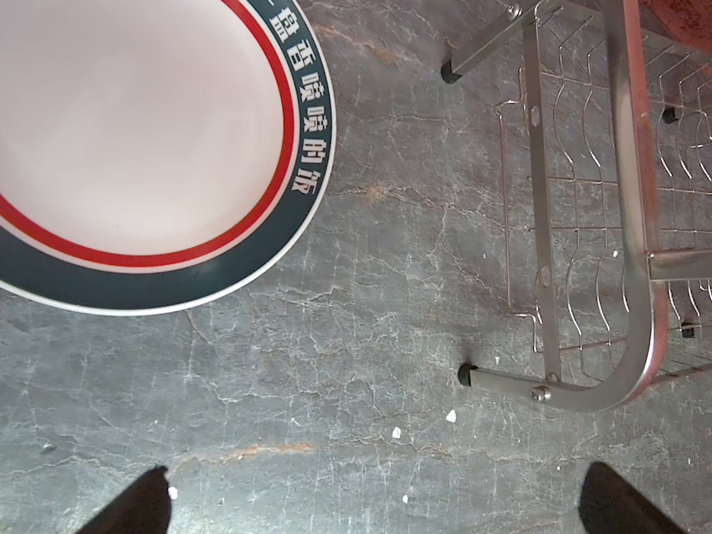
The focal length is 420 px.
gripper centering move for the plate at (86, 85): Left: 14 cm / up: 6 cm
the dish rack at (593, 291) left-right offset from the gripper axis: Right: 21 cm
the plate approach depth from the fingertips: 15 cm
